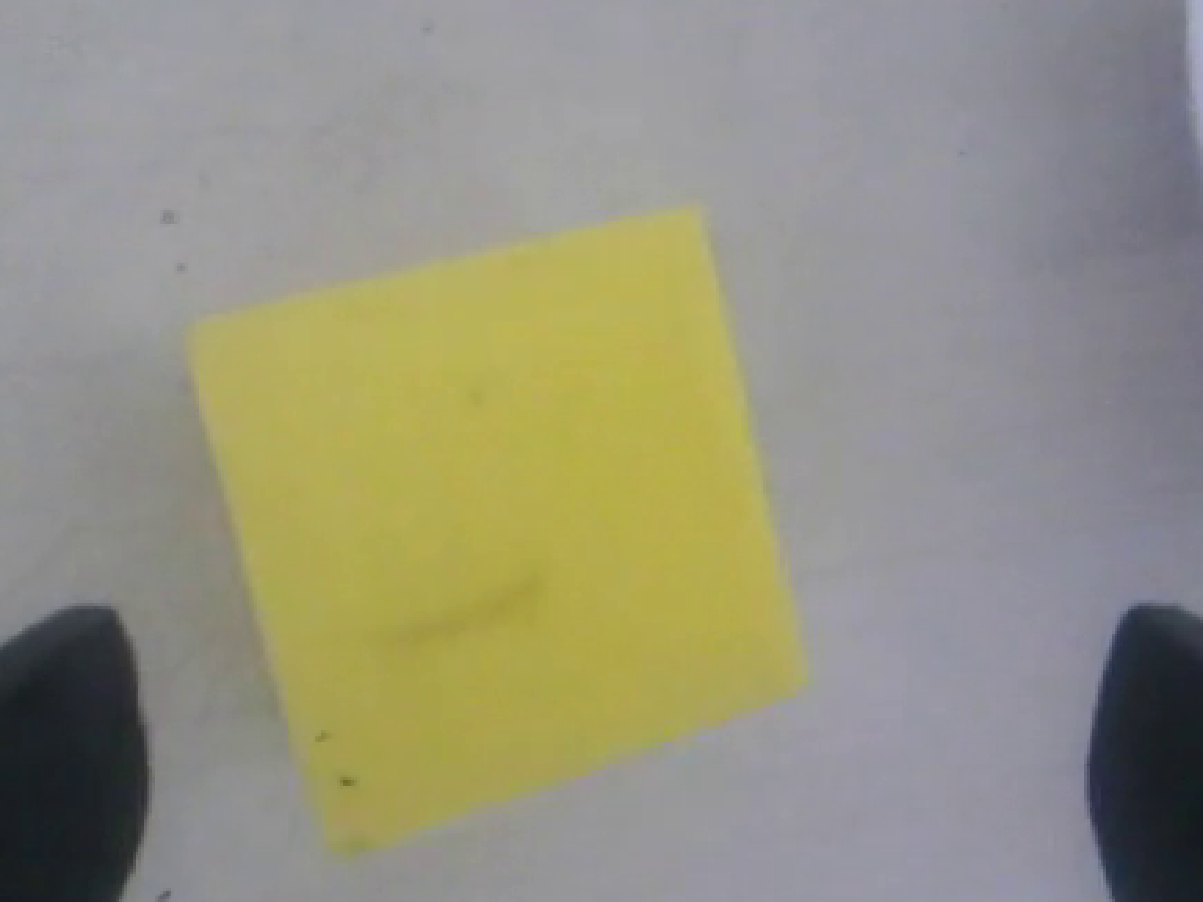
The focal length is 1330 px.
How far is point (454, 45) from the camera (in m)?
0.208
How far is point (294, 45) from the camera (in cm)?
20.1
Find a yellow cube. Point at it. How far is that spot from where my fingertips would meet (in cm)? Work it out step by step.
Where the fingertips would meet: pixel (620, 749), depth ≈ 12.1 cm
Yellow cube: pixel (490, 463), depth ≈ 14.8 cm
Ahead = object depth − fingertip depth = 14.8 − 12.1 = 2.7 cm
Right of the fingertips ≈ -1.4 cm
Down from the fingertips ≈ -2.6 cm
Total distance = √(ahead² + right² + down²) = √(2.7² + (-1.4)² + (-2.6)²) = 4.0 cm
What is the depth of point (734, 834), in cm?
22.1
